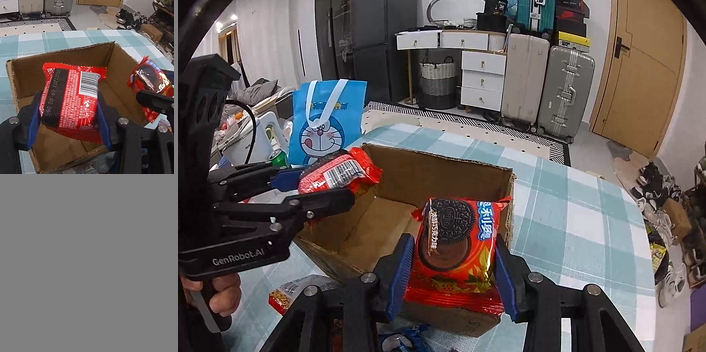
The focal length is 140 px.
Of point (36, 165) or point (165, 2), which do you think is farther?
point (165, 2)

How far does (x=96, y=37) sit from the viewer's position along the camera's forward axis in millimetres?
501

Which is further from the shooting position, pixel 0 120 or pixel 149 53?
pixel 149 53

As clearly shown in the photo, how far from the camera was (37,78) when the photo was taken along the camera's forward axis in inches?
11.11

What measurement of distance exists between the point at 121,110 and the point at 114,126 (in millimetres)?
268

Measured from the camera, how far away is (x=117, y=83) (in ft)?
1.169

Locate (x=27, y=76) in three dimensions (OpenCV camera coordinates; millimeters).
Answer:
(-122, -19, 263)

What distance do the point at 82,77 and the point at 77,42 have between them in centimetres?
36.1

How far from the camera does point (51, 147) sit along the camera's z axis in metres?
0.249

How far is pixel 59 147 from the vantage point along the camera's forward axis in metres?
0.251

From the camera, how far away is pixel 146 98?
13.8 cm

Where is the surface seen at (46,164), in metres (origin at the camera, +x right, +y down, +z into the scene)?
(-0.069, 0.152, 0.222)

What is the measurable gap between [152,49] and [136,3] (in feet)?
8.213

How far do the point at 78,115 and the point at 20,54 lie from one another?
414 millimetres

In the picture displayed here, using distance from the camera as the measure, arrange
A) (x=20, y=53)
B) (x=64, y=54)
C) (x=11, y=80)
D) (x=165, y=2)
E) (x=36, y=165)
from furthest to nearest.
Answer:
(x=165, y=2) → (x=20, y=53) → (x=64, y=54) → (x=11, y=80) → (x=36, y=165)

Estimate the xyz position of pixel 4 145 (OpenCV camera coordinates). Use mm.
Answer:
(-40, 33, 57)

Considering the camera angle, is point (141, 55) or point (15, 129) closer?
point (15, 129)

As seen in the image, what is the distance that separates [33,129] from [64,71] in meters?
0.066

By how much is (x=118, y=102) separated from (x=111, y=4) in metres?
2.982

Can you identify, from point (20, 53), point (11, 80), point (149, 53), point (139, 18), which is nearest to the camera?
point (11, 80)

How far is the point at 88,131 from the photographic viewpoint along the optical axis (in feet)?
0.359

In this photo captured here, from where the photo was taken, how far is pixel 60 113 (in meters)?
0.100

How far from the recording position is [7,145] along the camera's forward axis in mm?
57
